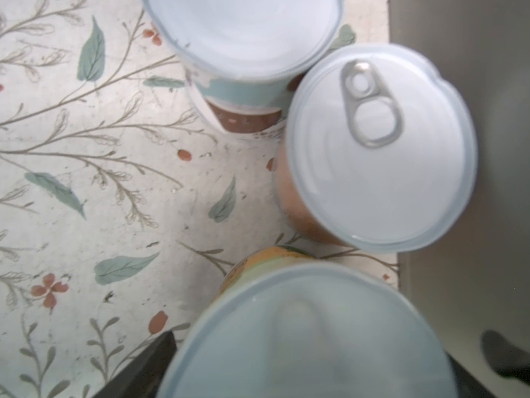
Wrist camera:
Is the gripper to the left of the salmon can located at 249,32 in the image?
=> no
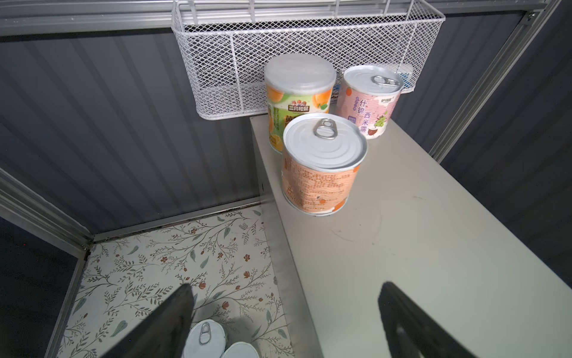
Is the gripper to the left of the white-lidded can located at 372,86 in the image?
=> yes
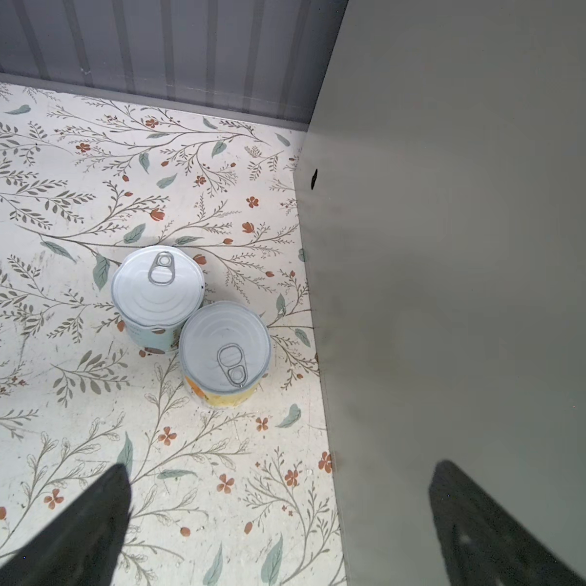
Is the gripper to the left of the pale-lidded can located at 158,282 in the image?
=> no
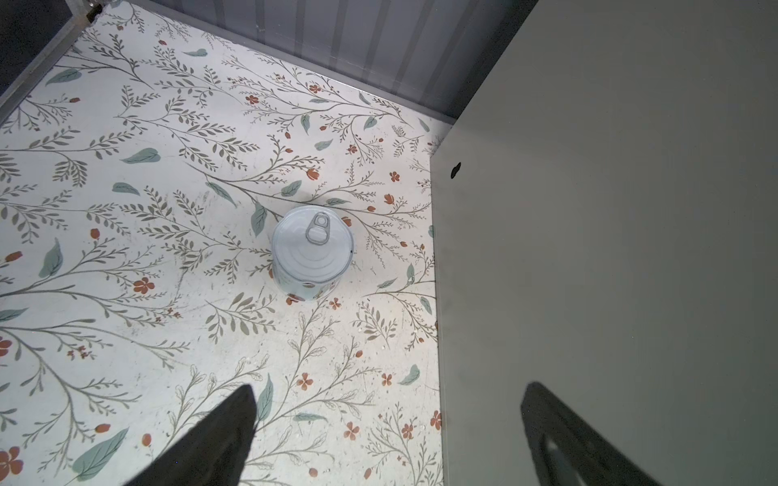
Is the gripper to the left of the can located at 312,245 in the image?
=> no
